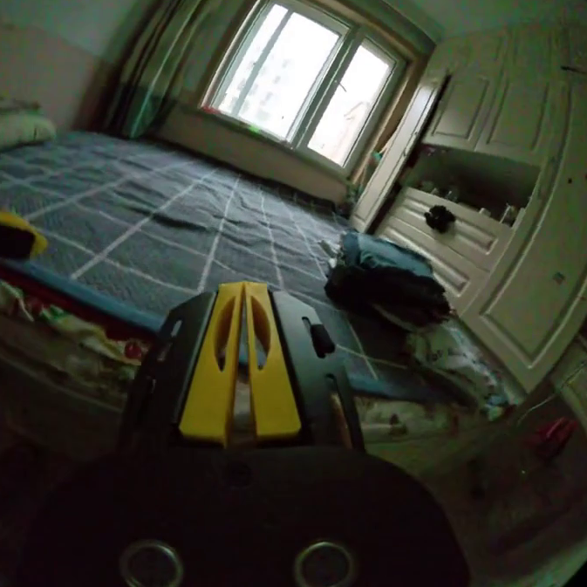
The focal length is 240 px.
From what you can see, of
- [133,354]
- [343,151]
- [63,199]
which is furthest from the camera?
[343,151]

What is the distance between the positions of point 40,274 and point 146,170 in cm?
101.0

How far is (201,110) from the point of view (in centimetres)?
188.3

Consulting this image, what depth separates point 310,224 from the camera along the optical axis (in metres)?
1.727

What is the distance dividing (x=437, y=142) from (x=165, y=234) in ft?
6.933

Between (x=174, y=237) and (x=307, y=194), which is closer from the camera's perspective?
(x=174, y=237)

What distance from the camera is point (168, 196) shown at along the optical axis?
0.830 meters

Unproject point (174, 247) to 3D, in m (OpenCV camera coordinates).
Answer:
(-0.293, -0.115, 0.551)

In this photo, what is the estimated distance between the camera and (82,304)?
0.268 m

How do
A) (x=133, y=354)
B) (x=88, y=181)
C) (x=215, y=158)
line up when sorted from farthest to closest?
(x=215, y=158), (x=88, y=181), (x=133, y=354)

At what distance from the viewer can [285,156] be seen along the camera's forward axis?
232.2 centimetres

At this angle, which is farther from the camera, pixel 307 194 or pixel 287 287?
pixel 307 194

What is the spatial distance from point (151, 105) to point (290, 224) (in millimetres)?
1785

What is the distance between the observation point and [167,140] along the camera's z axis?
191.2cm

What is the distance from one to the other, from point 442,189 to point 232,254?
6.039 ft

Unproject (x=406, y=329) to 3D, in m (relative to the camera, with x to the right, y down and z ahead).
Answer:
(0.377, 0.118, 0.780)

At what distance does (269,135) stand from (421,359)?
247.8cm

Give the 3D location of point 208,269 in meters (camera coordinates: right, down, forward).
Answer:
(-0.198, -0.055, 0.551)

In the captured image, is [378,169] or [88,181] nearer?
[88,181]

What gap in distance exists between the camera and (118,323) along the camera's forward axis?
289 mm

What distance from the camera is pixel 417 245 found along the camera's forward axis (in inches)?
64.60

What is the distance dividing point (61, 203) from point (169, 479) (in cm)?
72.9

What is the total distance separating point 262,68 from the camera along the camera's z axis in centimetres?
199.9
